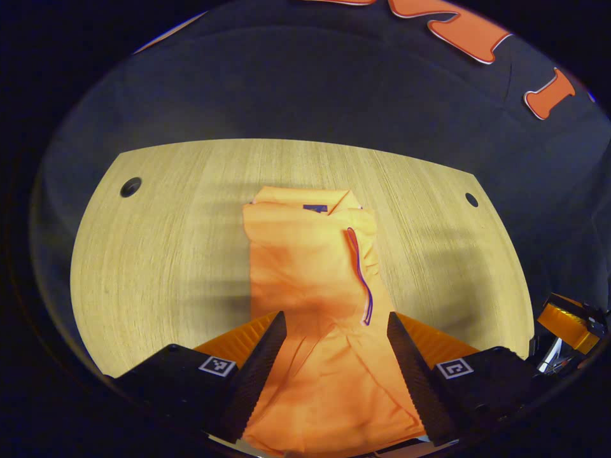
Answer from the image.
* **depth order the spot at (249, 344) vs the spot at (479, 355) - farther:** spot at (249, 344)
* **depth reading for the spot at (307, 135) (centimetres):** 41.7
* **distance between the spot at (307, 135) and the spot at (411, 168) (centimetres):** 26.4
* **the spot at (211, 224)/the spot at (323, 173) farther from lens:** spot at (323, 173)
* **farther target (the spot at (384, 197), the spot at (411, 168)):** spot at (411, 168)
* **3D dist the spot at (479, 355) to the spot at (384, 197) (centimetres):** 35.5
